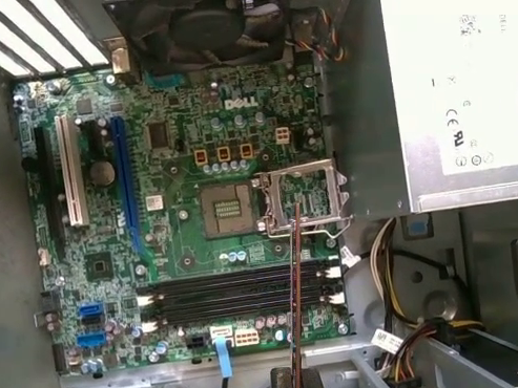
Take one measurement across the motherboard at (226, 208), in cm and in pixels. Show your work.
Physical size ≈ 24.9 cm
Opposite edges: (36, 228), (344, 197)
Apparent size = sqrt((344 - 36)^2 + (228 - 197)^2) = 310 px
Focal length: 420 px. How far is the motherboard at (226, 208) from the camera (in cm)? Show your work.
Depth = focal length * physical size / apparent size = 420 * 24.9 / 310 = 33.7 cm
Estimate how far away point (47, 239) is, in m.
0.338
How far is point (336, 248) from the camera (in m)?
0.341
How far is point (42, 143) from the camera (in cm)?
33.0
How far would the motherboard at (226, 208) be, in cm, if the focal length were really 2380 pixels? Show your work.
Depth = focal length * physical size / apparent size = 2380 * 24.9 / 310 = 191.2 cm
